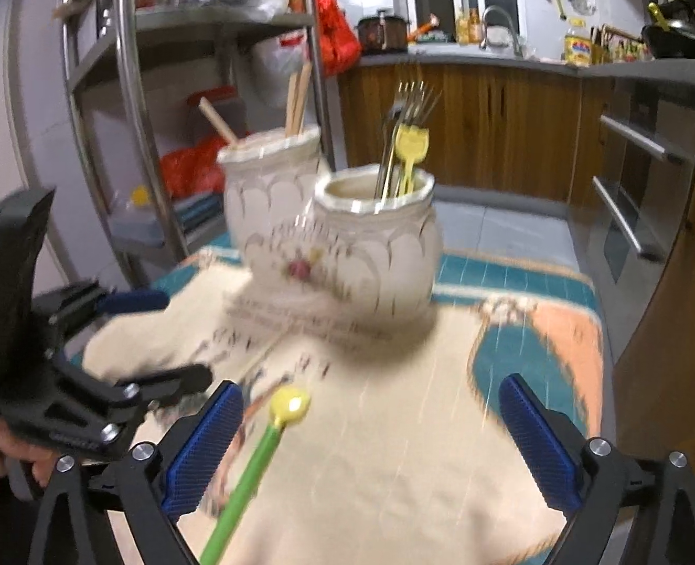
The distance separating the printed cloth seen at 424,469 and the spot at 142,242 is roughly 63 cm.
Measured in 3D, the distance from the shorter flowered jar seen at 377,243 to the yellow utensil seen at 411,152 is 8 cm.
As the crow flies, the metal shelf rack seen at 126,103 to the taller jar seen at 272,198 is 40 cm.
